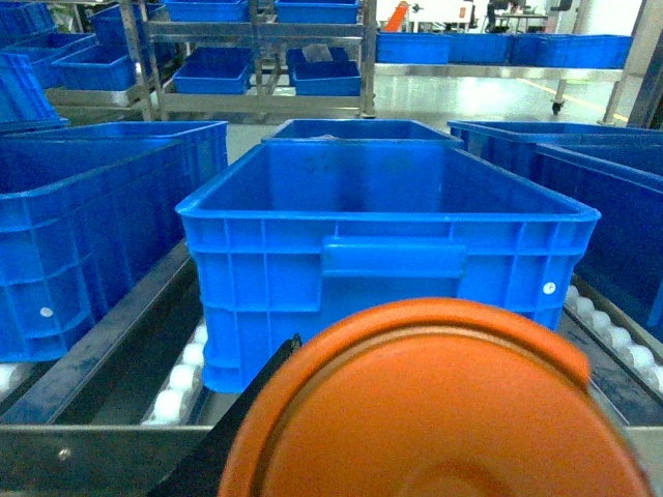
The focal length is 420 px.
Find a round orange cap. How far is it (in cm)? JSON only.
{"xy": [445, 414], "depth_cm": 7.9}
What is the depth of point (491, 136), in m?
0.83
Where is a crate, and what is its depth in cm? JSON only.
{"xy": [384, 223], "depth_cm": 29.8}
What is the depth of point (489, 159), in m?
0.86
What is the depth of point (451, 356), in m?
0.09
